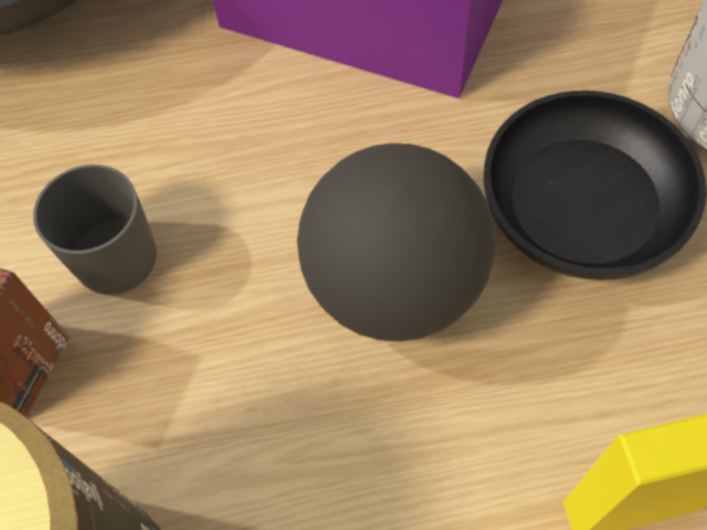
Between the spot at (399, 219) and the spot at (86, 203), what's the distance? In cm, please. 13.1 cm
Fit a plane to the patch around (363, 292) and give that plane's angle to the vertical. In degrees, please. 28 deg
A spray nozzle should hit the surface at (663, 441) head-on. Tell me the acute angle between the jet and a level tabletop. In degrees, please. 90 deg
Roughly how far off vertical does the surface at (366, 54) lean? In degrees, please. 0 deg
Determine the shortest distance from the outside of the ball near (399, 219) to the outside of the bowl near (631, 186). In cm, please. 0.9 cm
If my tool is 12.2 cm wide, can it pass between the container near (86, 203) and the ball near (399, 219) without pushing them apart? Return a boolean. false
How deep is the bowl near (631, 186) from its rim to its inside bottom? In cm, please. 1.5 cm
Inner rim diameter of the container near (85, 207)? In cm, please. 3.4 cm
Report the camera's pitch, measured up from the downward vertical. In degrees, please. 27 deg
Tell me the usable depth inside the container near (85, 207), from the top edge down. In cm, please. 3.4 cm
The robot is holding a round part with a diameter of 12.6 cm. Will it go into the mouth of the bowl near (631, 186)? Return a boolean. false
